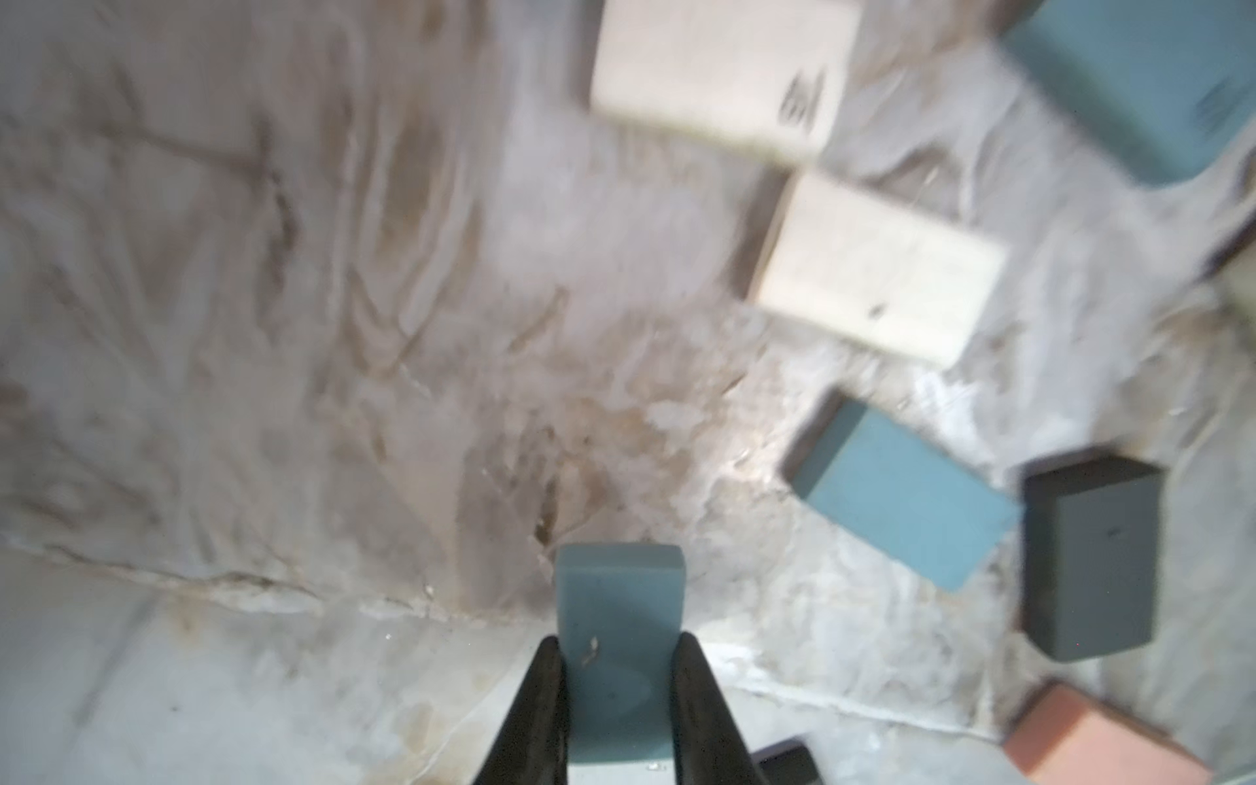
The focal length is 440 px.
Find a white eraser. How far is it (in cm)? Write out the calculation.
Location: (730, 72)
Edges: (598, 44), (844, 86)
Size in the image = sqrt((844 - 598)**2 + (86 - 44)**2) = 250 px
Physical size ~ 4.3 cm
Depth = focal length * physical size / size in the image = 440 * 4.3 / 250 = 7.6 cm
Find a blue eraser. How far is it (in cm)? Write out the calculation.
Location: (874, 478)
Edges: (818, 440), (987, 554)
Size in the image = sqrt((987 - 818)**2 + (554 - 440)**2) = 204 px
Physical size ~ 4.5 cm
Depth = focal length * physical size / size in the image = 440 * 4.5 / 204 = 9.7 cm
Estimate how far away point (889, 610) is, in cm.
11.4
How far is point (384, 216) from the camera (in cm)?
9.0
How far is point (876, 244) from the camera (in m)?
0.083
